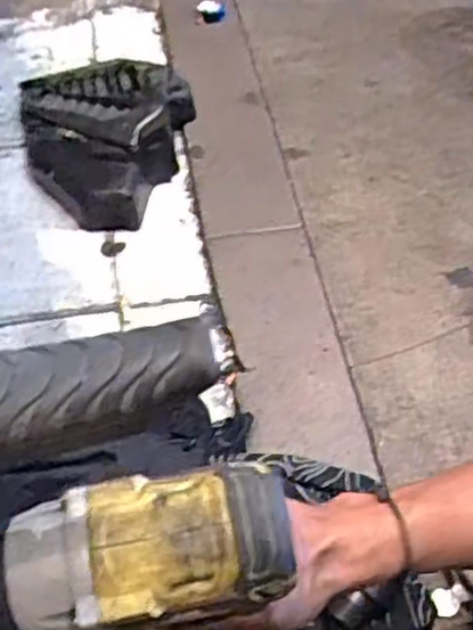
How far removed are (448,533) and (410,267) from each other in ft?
1.505

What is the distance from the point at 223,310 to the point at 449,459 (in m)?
0.275

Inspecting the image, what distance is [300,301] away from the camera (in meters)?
0.780

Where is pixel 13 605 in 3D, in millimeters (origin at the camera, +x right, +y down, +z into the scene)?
(-86, 113, 291)

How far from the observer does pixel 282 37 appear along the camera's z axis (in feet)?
3.623

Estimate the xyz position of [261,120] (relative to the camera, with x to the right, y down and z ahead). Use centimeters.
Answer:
(3.3, -24.6, 97.8)

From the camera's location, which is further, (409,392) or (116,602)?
(409,392)

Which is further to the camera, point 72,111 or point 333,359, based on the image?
point 72,111

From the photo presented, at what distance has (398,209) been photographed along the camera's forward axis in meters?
0.869

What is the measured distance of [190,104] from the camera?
97.0cm

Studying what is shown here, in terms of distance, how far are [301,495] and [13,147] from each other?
600mm

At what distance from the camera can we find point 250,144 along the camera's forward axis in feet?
3.100

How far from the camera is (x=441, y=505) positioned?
39.2 centimetres

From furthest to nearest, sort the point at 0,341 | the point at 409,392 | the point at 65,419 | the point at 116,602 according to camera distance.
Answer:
1. the point at 0,341
2. the point at 409,392
3. the point at 116,602
4. the point at 65,419

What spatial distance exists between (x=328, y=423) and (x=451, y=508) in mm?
297

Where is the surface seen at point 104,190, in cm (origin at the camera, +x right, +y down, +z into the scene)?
(-14.7, -13.8, 87.5)

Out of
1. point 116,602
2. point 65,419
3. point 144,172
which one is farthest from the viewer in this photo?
point 144,172

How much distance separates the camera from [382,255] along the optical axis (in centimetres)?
81.6

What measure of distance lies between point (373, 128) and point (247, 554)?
770 mm

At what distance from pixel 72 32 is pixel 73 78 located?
0.167 m

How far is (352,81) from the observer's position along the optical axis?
102.7cm

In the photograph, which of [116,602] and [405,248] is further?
[405,248]

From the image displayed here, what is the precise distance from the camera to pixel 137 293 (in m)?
0.813
